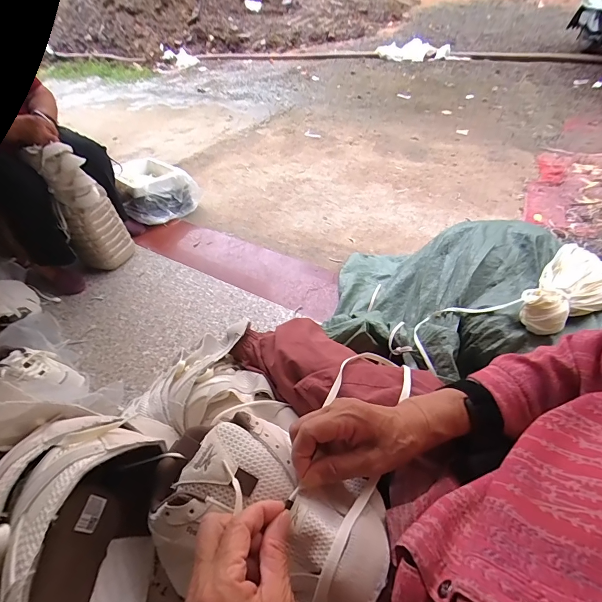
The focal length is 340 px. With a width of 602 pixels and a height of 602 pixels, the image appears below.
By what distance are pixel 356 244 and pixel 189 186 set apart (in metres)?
0.84

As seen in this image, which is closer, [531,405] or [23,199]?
[531,405]

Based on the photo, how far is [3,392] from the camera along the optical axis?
32.3 cm

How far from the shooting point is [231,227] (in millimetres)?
1521

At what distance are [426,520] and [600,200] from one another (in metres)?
2.04

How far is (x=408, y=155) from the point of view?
2107 mm

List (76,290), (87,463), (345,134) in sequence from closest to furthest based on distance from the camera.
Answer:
(87,463) < (76,290) < (345,134)

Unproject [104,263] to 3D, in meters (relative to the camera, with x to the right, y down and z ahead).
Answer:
(-0.755, -0.144, 1.313)

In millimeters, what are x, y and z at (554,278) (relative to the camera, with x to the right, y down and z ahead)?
(554, -50, 747)

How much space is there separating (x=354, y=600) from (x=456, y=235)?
2.878 feet

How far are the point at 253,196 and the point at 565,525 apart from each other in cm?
177.5

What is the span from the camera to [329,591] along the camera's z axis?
0.25 metres

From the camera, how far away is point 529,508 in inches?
8.18

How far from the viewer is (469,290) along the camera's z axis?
78.9cm

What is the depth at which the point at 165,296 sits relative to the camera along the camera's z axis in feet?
3.96

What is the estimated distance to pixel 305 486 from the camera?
0.29 meters

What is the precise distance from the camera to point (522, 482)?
0.22m

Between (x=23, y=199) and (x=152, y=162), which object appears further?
(x=152, y=162)

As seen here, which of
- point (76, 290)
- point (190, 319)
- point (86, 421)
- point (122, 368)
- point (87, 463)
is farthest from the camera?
point (76, 290)

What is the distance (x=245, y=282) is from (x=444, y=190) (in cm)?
116.0

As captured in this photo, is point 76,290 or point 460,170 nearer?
point 76,290

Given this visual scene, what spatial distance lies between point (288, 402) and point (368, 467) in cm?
17.3

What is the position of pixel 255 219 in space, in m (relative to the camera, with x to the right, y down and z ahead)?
(-0.212, -0.380, 1.581)
